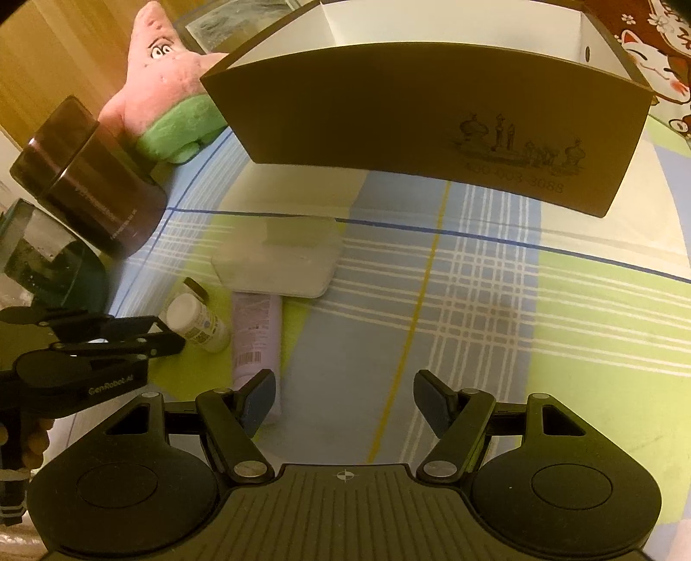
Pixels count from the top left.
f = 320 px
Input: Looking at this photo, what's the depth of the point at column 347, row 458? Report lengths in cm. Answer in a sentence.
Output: In camera coordinates, the point at column 347, row 458 has a depth of 16.7 cm.
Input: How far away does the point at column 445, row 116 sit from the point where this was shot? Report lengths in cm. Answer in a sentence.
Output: The distance from the camera to the point at column 445, row 116 is 17.9 cm.
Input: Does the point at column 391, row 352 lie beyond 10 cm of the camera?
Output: Yep.
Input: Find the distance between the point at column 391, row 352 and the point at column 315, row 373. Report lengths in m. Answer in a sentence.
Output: Measured in 3D, the distance from the point at column 391, row 352 to the point at column 315, row 373 is 0.049 m.
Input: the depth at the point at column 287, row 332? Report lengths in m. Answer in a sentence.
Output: The point at column 287, row 332 lies at roughly 0.216 m from the camera.
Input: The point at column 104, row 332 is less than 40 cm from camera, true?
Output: Yep.
